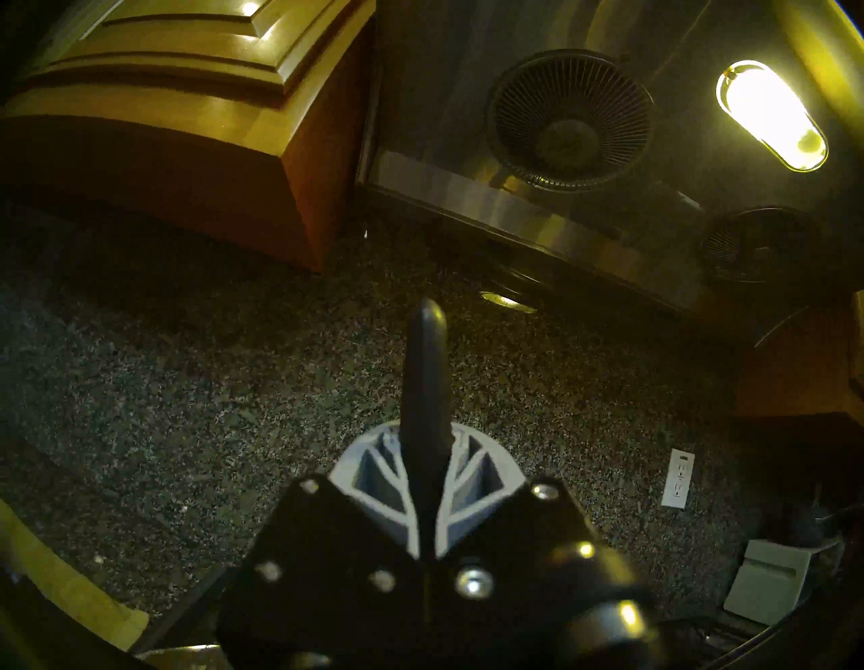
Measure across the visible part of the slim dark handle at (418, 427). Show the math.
Physical span ≈ 1.6 cm
Edges: (400, 429), (451, 426)
Span in the image = √((451 - 400)² + (429 - 426)²) = 51 px
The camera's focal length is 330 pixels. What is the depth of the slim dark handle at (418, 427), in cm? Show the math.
Depth = focal length · physical span / span in the image = 330 · 1.6 / 51 = 10.4 cm
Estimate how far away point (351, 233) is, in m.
0.547
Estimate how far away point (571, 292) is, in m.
0.589
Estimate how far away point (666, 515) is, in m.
0.555
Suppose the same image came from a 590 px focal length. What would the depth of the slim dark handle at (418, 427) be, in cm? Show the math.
Depth = focal length · physical span / span in the image = 590 · 1.6 / 51 = 18.5 cm
